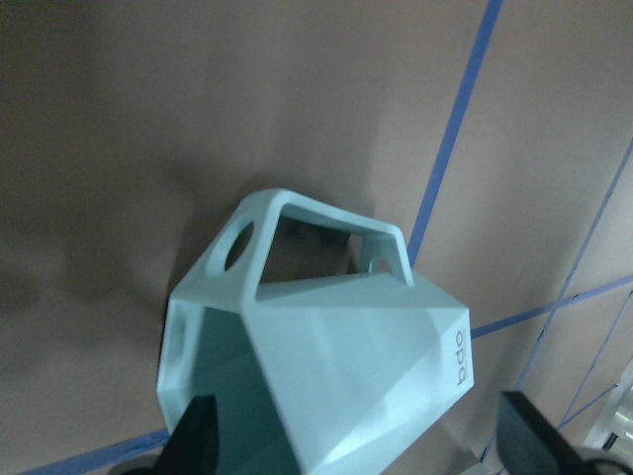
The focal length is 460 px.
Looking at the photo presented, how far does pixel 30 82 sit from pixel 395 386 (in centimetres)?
12.8

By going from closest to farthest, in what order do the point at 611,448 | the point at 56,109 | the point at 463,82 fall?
the point at 56,109, the point at 463,82, the point at 611,448

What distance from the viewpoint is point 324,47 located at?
0.15 metres

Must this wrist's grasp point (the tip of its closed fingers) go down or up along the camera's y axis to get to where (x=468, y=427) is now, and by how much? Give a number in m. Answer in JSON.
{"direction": "down", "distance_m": 0.113}

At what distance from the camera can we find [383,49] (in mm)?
170

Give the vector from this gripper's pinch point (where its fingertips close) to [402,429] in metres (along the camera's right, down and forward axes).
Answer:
(0.014, 0.003, -0.015)

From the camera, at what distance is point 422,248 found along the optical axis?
243 millimetres

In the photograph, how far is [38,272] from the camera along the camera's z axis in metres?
0.13

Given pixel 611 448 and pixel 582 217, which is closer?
pixel 582 217

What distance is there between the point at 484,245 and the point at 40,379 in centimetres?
24.0

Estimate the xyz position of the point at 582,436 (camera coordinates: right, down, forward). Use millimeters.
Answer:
(487, 366, 847)

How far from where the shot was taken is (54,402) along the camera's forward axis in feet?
0.48

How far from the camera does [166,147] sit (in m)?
0.14

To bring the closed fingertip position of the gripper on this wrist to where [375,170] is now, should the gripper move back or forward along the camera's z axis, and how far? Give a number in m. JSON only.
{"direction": "forward", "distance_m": 0.034}

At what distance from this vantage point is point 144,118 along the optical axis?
0.419 ft

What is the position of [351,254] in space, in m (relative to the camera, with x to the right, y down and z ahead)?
(0.015, 0.007, 0.208)

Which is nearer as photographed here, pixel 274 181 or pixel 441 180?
pixel 274 181

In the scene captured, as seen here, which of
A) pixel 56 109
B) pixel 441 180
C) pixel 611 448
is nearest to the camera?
pixel 56 109

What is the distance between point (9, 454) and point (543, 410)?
1.896 feet

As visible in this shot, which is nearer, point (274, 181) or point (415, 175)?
point (274, 181)

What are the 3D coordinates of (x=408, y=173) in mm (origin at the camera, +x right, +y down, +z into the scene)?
(41, -30, 209)

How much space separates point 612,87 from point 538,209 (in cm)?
9.2

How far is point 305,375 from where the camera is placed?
124 millimetres

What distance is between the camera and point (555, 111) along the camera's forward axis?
26.8 cm

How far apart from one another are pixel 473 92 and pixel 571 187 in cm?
16.2

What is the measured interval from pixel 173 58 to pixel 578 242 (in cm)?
37.0

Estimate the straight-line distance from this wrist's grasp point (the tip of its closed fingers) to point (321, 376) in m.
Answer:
0.04
